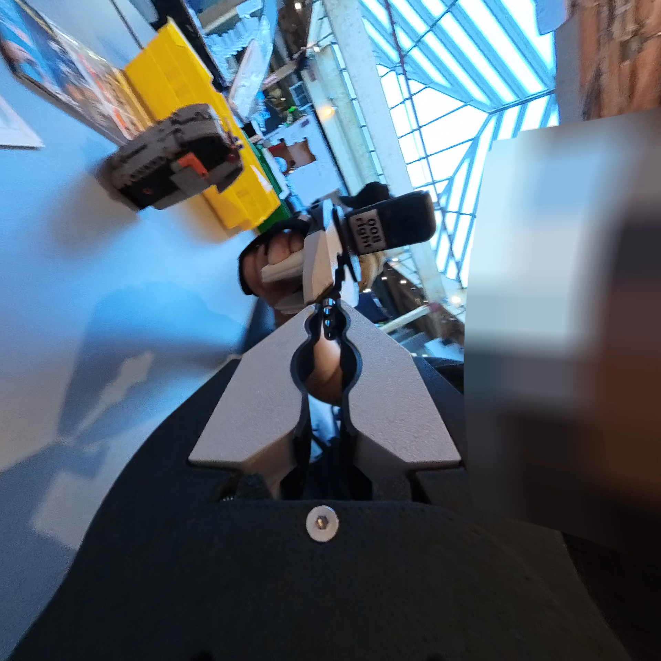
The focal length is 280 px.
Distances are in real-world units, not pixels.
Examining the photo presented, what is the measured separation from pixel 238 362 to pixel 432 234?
23.2 centimetres

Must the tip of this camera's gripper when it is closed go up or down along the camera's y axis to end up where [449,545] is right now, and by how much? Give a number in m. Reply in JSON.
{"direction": "down", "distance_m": 0.051}

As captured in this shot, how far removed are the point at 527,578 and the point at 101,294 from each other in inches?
9.69

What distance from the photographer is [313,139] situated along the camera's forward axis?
3.456 metres

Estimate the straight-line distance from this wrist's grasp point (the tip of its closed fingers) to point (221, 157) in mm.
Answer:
222

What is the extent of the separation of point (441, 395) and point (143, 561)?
0.075 meters

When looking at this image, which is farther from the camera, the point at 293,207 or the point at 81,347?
the point at 293,207

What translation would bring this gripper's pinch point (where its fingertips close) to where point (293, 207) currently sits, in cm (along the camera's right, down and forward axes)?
(-25.8, -84.8, 178.5)

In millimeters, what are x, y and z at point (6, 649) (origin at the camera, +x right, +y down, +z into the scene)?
(-104, 102, 89)

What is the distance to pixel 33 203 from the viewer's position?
174mm

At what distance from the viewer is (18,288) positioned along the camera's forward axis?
5.61 inches

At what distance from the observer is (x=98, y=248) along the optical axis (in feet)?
0.678

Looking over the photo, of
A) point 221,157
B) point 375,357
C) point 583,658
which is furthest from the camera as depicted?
point 221,157

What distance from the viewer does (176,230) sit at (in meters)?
0.339

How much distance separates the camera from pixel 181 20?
316.6cm

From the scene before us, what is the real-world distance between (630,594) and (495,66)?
685.9 cm

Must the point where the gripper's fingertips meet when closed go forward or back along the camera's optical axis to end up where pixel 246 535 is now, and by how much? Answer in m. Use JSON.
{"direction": "back", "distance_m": 0.104}

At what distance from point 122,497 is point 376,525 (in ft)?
0.172

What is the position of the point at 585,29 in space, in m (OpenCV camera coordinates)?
(1.581, -1.869, 1.720)

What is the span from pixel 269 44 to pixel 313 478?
1.665 meters

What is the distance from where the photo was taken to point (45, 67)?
242mm

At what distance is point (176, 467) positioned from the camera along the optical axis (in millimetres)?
63

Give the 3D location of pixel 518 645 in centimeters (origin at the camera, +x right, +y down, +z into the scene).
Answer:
(2.6, 4.3, 3.8)

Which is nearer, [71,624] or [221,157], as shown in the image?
[71,624]

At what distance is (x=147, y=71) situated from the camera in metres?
0.427

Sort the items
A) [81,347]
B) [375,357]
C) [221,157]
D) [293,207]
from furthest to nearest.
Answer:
[293,207] > [221,157] > [81,347] > [375,357]

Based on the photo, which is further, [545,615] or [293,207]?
[293,207]
